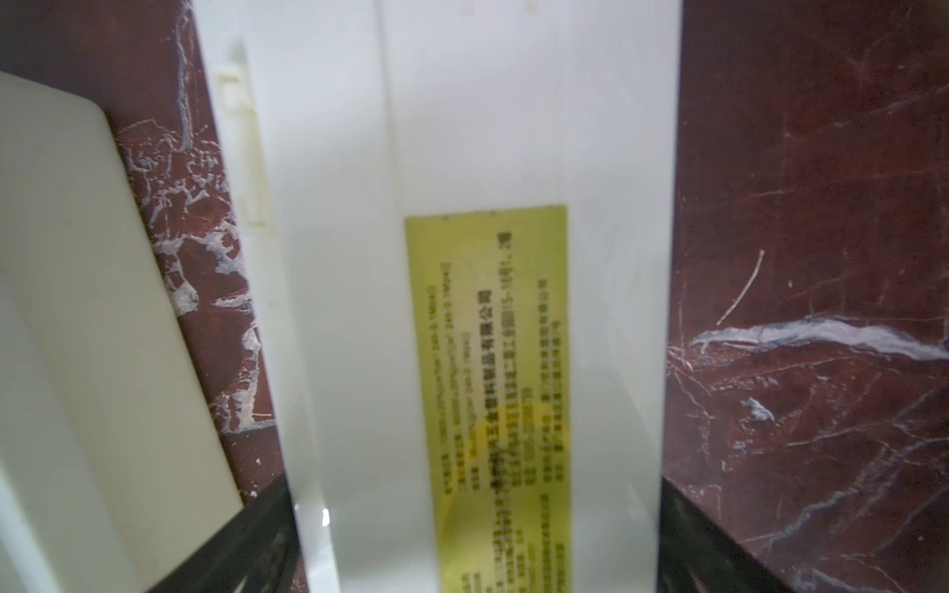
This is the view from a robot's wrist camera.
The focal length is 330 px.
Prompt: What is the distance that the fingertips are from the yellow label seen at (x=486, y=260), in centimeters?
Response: roughly 6.7 cm

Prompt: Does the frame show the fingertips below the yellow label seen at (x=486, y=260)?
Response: yes

